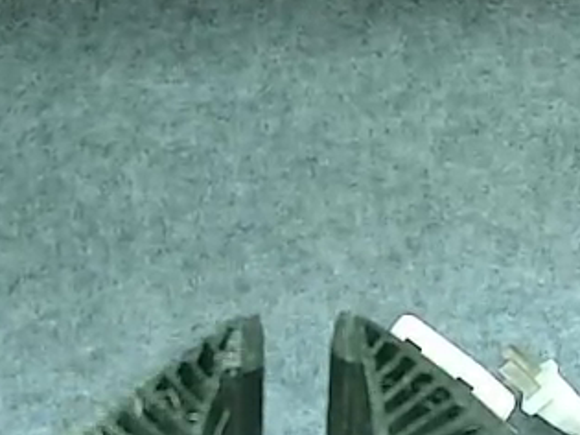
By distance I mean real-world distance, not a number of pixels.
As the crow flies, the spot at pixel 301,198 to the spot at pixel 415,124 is 5.5 cm.
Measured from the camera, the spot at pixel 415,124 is 32.8 cm away.
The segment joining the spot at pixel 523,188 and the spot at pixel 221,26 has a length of 13.7 cm.
